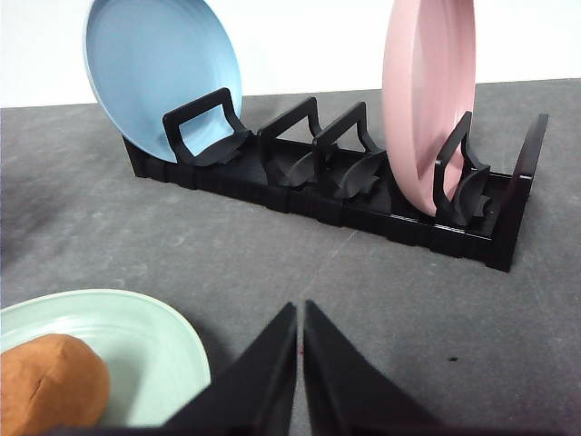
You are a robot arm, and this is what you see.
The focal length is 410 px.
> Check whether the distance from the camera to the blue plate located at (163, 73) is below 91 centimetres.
Yes.
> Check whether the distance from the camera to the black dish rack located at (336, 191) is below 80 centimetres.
Yes.
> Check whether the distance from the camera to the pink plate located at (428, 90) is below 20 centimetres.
No.
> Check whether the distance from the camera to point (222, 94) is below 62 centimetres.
Yes.
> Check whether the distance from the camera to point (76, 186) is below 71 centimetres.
Yes.
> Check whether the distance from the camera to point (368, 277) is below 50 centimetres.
Yes.
